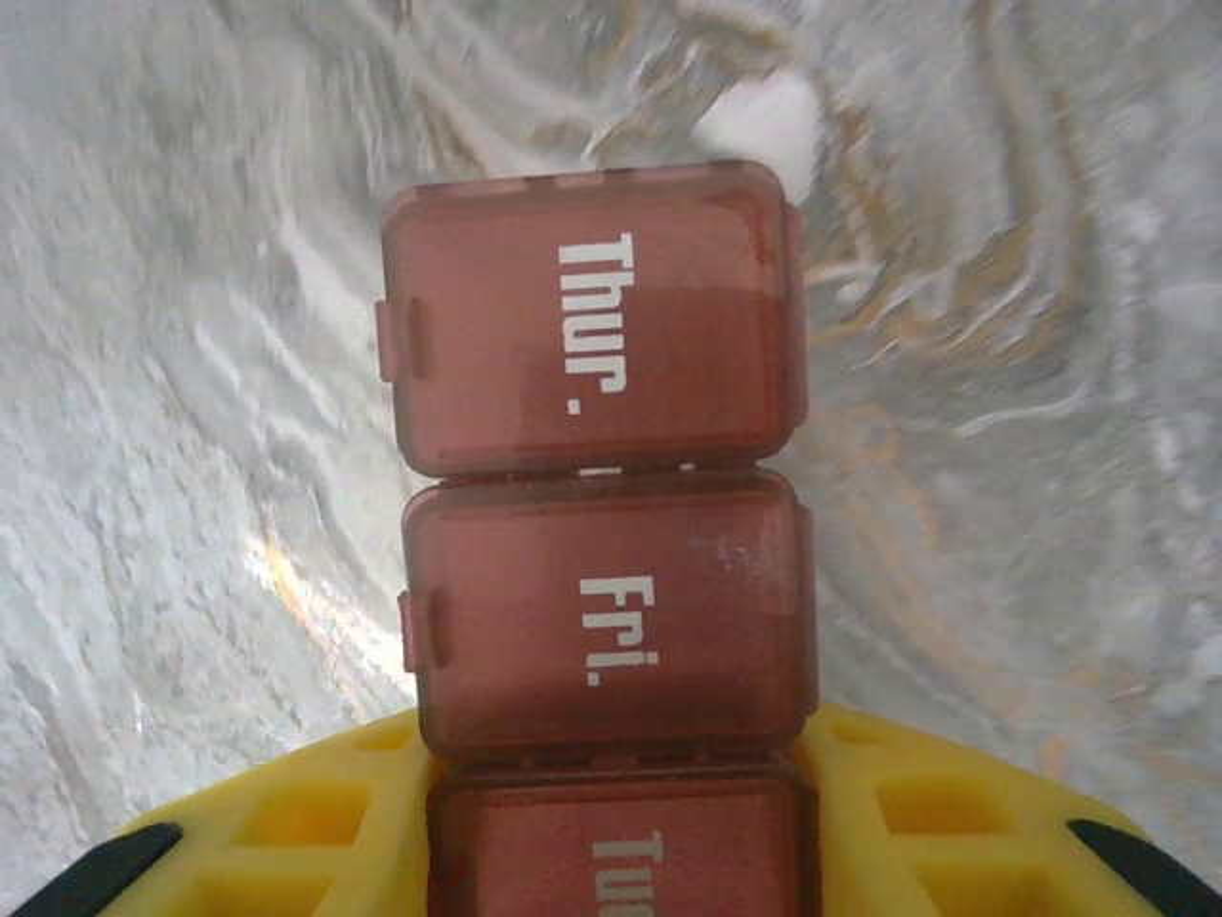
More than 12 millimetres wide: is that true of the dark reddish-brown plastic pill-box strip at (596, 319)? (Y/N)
Y
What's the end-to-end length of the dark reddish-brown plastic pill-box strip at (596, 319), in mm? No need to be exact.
41 millimetres
